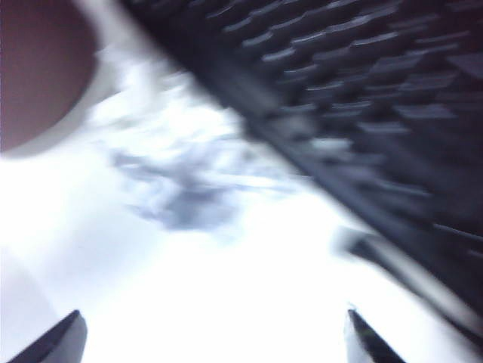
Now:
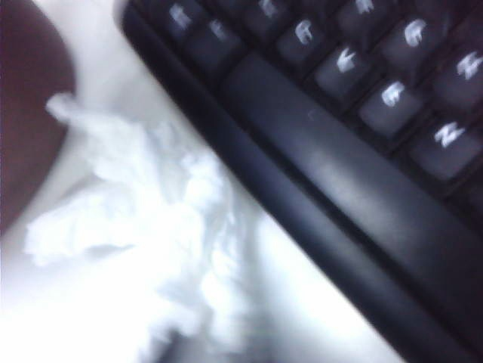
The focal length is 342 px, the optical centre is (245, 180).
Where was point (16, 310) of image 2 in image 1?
[91, 154]
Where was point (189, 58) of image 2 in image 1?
[168, 14]
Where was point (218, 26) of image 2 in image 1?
out of view
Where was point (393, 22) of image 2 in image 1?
out of view
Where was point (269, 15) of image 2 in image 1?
out of view
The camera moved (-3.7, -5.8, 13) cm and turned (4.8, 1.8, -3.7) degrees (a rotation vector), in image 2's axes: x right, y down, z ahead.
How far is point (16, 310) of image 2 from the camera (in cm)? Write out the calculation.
Match in image 1: (91, 154)
Lens distortion: small
Without the rotation = (91, 154) rotated by (-4.8, -1.8, 3.7) degrees = (80, 172)
Disparity in y = 172 − 310 = -138 px
Pixels from centre = 172 − 180 = -8 px
Depth = (focal length × move down − pixels from centre × move ahead) ÷ disparity = (342 × (-5.8) − (-8) × 13) ÷ (-138) = (-1983.6 − (-104)) ÷ (-138) = -1879.6 ÷ (-138) = 13.6 cm
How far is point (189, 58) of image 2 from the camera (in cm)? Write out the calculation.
Match in image 1: (168, 14)
Lens distortion: small
Without the rotation = (168, 14) rotated by (-4.8, -1.8, 3.7) degrees = (169, 42)
Disparity in x = 169 − 189 = -20 px
Pixels from centre = 169 − 245 = -76 px
Depth = (focal length × move right − pixels from centre × move ahead) ÷ disparity = (342 × (-3.7) − (-76) × 13) ÷ (-20) = (-1265.4 − (-988)) ÷ (-20) = -277.4 ÷ (-20) = 13.9 cm
